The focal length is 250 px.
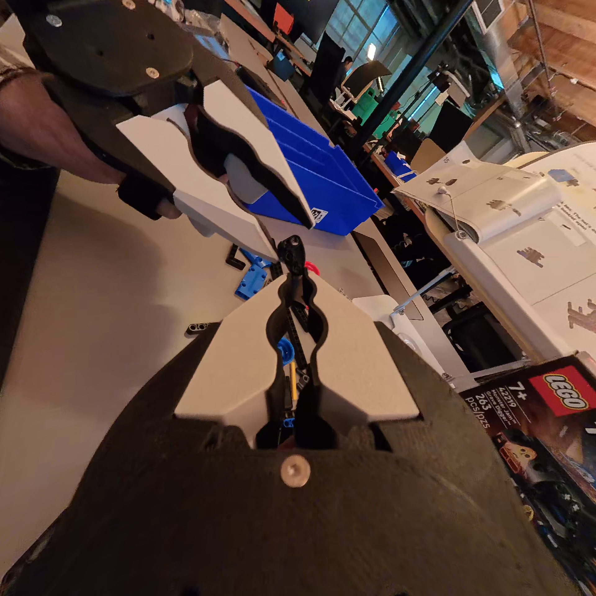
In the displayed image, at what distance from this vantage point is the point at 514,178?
0.336m

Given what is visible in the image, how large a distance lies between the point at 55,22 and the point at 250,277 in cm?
22.0

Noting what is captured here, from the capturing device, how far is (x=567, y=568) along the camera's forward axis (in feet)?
0.585

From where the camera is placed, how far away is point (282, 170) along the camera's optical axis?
155 mm

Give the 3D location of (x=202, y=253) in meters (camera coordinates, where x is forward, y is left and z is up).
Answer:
(0.292, 0.112, 0.052)

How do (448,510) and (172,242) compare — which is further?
(172,242)

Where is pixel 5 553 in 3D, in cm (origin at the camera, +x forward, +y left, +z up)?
(11.5, 13.4, -11.7)

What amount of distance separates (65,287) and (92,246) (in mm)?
48

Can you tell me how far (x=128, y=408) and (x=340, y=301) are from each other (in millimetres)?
80

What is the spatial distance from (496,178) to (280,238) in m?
0.316

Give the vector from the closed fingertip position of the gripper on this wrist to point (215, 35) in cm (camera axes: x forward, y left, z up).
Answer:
(52.4, 22.4, 69.4)

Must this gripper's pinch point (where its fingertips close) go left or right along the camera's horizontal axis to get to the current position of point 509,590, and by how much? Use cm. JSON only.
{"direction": "right", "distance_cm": 3.1}

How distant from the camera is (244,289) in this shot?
0.940 feet

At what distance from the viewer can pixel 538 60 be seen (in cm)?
471.3

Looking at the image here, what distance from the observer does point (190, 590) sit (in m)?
0.037

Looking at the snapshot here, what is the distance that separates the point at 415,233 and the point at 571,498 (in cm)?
195.2

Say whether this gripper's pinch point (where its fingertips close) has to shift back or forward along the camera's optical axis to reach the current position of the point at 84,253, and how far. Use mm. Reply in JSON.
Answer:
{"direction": "forward", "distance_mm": 60}

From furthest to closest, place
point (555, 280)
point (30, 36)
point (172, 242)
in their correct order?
point (555, 280) > point (172, 242) > point (30, 36)

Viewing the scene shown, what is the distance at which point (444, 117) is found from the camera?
1725mm

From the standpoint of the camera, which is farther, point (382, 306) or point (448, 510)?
point (382, 306)

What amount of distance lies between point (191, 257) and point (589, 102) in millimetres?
7588

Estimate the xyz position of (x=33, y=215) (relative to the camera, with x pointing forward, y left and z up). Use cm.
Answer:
(19.5, 20.6, 6.4)

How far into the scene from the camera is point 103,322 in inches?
7.54

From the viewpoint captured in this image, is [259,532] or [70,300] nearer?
[259,532]

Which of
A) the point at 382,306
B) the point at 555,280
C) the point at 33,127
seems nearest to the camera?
the point at 33,127

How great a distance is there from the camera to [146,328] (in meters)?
0.207

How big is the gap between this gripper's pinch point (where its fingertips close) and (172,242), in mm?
190
